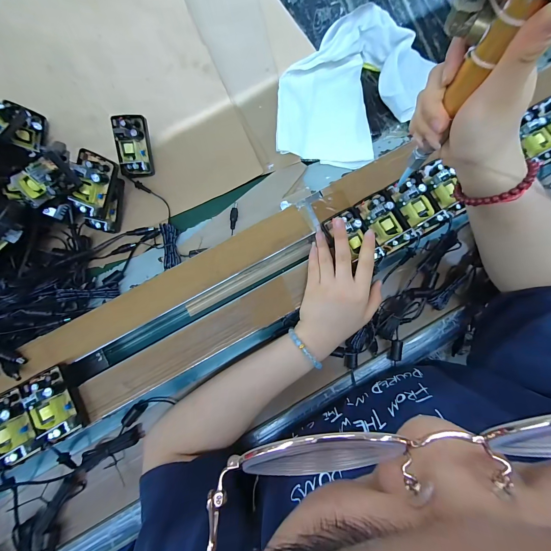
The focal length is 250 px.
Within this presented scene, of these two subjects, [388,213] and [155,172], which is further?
[155,172]

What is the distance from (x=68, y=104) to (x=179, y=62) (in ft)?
0.613

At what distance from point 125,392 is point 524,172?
461mm

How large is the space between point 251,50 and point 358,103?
0.648ft

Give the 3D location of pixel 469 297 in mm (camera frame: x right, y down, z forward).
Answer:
(278, 31, 363)

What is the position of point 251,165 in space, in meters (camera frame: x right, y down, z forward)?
(-0.039, -0.173, 0.399)

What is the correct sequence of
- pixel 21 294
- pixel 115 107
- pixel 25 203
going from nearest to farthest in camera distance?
1. pixel 21 294
2. pixel 25 203
3. pixel 115 107

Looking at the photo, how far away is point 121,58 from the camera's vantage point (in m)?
0.420

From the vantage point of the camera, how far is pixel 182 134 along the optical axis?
15.88 inches

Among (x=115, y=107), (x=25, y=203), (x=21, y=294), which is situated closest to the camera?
(x=21, y=294)

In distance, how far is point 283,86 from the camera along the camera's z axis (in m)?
0.395

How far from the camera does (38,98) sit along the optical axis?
39.6 cm

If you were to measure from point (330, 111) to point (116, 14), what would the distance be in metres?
0.400

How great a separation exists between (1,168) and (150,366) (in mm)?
322

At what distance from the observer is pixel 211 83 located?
1.343 ft

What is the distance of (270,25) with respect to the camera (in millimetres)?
412

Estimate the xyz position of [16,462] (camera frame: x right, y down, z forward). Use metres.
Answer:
(-0.281, 0.203, 0.274)

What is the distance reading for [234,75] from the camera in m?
0.411

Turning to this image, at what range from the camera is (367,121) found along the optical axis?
0.401 meters

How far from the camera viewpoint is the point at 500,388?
0.780 feet

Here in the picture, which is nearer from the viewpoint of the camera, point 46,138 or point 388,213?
point 388,213

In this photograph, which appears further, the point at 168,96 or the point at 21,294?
the point at 168,96

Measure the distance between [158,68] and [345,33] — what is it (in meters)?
0.298
